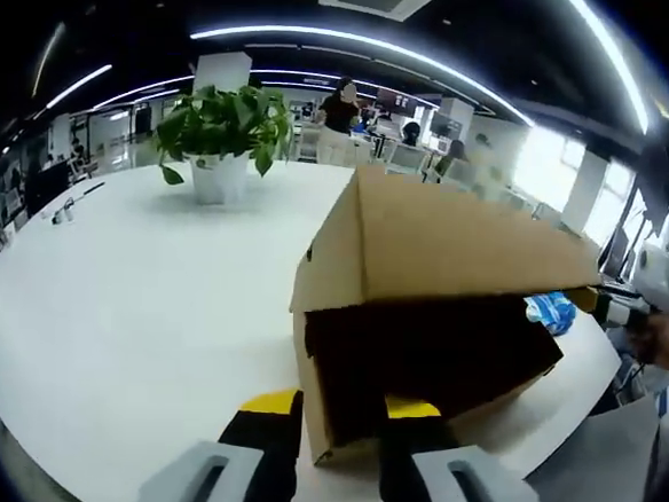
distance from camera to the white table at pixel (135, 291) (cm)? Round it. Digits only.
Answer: 26
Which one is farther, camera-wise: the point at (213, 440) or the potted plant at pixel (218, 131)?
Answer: potted plant at pixel (218, 131)
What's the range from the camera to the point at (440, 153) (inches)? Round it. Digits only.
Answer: 130
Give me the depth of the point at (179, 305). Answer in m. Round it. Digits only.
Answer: 0.26
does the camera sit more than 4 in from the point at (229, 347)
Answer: yes
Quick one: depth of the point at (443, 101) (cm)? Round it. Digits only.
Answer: 476
